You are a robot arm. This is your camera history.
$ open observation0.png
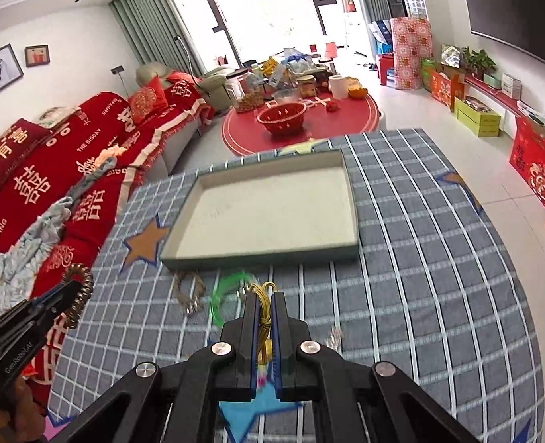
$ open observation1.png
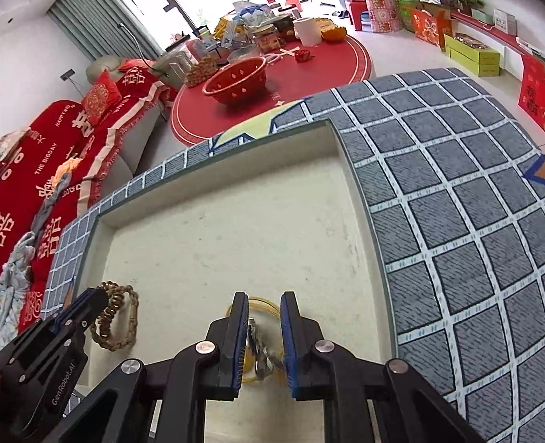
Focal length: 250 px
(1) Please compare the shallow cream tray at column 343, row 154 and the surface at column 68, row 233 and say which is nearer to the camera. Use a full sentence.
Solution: Between the shallow cream tray at column 343, row 154 and the surface at column 68, row 233, the one that comes first in depth is the shallow cream tray at column 343, row 154.
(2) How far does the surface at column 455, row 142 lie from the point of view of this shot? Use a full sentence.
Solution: The camera is separated from the surface at column 455, row 142 by 156 mm.
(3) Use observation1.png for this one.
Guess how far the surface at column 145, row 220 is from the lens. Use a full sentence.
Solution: The camera is separated from the surface at column 145, row 220 by 252 mm.
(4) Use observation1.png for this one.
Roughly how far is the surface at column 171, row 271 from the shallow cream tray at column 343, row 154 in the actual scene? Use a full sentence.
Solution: Measured in 3D, the distance from the surface at column 171, row 271 to the shallow cream tray at column 343, row 154 is 166 mm.
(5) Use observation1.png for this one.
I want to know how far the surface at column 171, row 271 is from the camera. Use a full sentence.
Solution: The surface at column 171, row 271 appears at a camera distance of 196 mm.
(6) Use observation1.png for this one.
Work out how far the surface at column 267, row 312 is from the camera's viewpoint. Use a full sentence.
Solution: The surface at column 267, row 312 appears at a camera distance of 145 mm.
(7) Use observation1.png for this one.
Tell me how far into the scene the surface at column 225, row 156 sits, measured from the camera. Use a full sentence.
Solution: The camera sees the surface at column 225, row 156 at a depth of 199 mm.
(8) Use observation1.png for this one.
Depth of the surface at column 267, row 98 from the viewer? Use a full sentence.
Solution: As far as I can tell, the surface at column 267, row 98 is 537 mm from the camera.
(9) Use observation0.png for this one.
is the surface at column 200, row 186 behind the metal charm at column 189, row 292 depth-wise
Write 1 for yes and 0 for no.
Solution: 1
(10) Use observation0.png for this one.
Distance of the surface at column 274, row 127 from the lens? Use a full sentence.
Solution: Seen from the camera, the surface at column 274, row 127 lies at a depth of 798 mm.
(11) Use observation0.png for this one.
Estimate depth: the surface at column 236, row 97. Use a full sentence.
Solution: Relative to the camera, the surface at column 236, row 97 sits at a depth of 1161 mm.
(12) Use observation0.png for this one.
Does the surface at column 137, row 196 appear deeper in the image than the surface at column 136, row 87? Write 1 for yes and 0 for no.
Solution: 0
